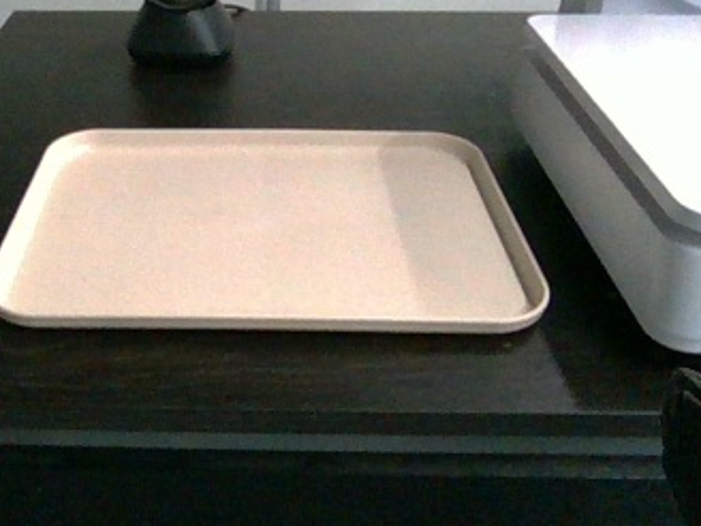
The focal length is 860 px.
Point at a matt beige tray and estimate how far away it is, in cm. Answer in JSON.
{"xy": [144, 227], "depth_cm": 53.2}
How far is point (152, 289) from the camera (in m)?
0.47
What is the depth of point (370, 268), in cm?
48.8
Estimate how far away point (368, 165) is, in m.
0.59
